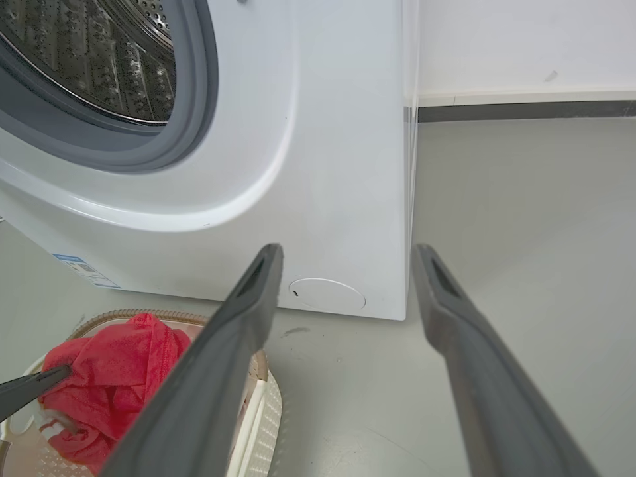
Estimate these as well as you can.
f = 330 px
From where the picture was taken, the spot at pixel (344, 143) is about 26 cm away.
The spot at pixel (320, 144) lies at roughly 27 cm from the camera.
In this image, the depth of the spot at pixel (554, 275) is roughly 51 cm.
Taking depth into account, the spot at pixel (554, 275) and the spot at pixel (344, 143) are 47 cm apart.
From the camera's viewpoint, the closer of the spot at pixel (362, 334) and the spot at pixel (321, 216) is the spot at pixel (321, 216).
The camera sees the spot at pixel (360, 171) at a depth of 28 cm.
